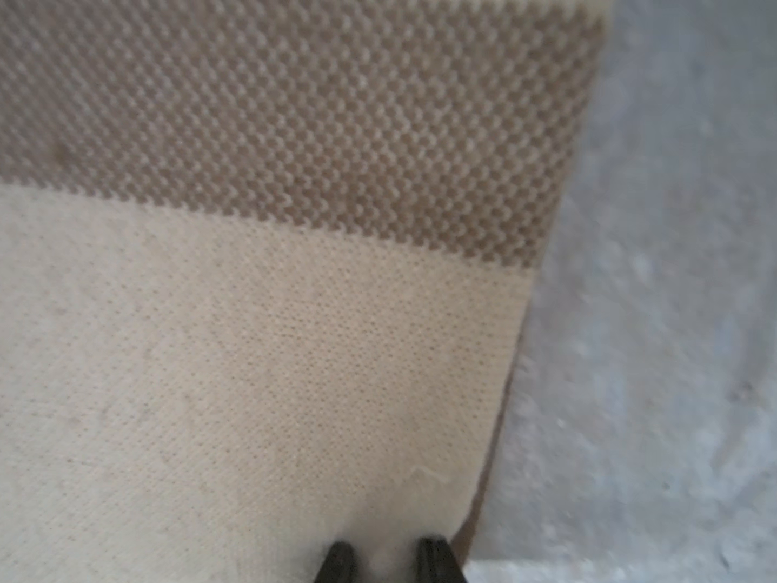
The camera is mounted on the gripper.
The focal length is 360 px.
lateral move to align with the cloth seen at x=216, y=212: 3.3 centimetres left
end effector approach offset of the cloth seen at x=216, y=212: 0.8 centimetres
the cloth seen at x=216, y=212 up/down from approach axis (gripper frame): 7.7 centimetres up
